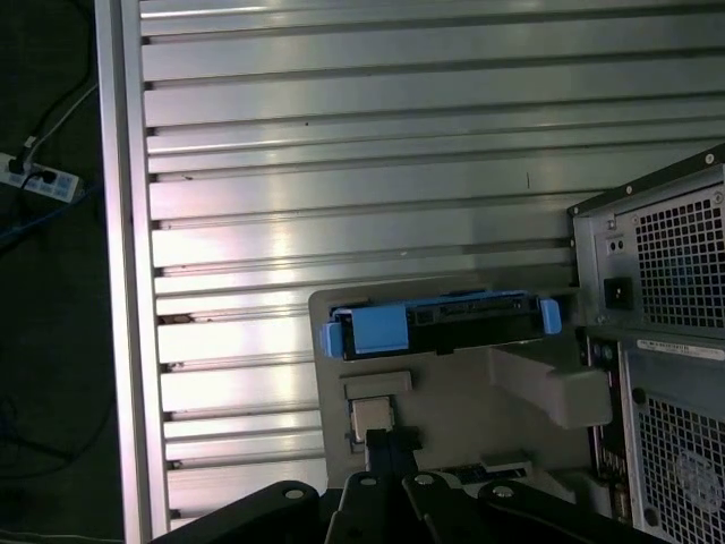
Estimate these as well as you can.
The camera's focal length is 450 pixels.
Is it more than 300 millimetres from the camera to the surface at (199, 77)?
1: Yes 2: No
1
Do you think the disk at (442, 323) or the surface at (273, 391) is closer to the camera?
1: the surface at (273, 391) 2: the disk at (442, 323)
2
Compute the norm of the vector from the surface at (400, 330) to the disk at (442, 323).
22 millimetres
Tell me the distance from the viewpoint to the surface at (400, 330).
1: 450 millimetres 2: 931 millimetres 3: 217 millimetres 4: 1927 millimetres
3
